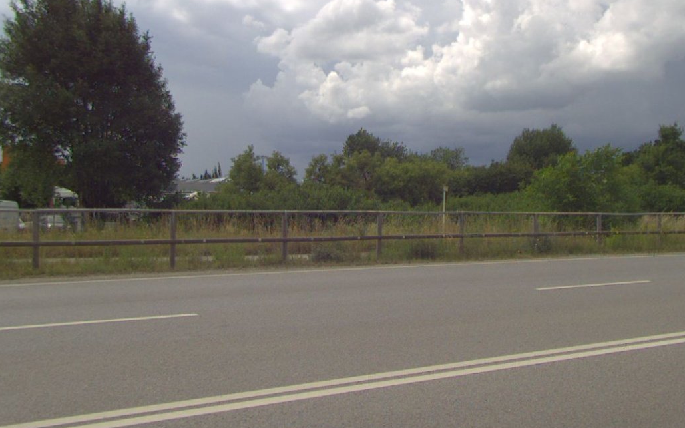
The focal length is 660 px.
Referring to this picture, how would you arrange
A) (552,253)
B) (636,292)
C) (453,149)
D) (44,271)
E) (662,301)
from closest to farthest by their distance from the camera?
(662,301) → (636,292) → (44,271) → (552,253) → (453,149)

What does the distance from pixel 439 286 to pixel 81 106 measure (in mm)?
26942

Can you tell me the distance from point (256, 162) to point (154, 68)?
8.13m

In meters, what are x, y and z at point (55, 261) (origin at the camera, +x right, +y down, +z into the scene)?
(-5.59, 0.88, 12.60)

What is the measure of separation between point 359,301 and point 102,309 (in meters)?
3.39

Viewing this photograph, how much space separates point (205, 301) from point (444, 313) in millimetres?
3177

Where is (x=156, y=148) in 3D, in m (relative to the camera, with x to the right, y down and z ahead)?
(-9.98, -3.39, 34.73)

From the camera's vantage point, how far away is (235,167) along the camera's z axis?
4075cm

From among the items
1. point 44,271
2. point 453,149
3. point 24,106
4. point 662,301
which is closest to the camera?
point 662,301

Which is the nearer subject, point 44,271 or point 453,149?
point 44,271

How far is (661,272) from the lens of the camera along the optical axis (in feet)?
43.6

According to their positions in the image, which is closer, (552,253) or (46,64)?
(552,253)

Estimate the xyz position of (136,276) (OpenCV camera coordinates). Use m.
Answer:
(-3.48, 1.02, 11.00)

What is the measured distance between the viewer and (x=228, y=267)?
12.5 meters

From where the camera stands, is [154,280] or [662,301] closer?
[662,301]

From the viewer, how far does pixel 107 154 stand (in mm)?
32516

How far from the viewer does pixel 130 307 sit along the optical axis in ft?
27.5

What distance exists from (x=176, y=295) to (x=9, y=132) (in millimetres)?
28326

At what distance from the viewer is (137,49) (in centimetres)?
3450

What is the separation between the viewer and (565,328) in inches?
304

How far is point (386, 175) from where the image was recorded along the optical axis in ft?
166

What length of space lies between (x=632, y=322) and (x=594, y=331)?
813 millimetres

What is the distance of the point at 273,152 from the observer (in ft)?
133
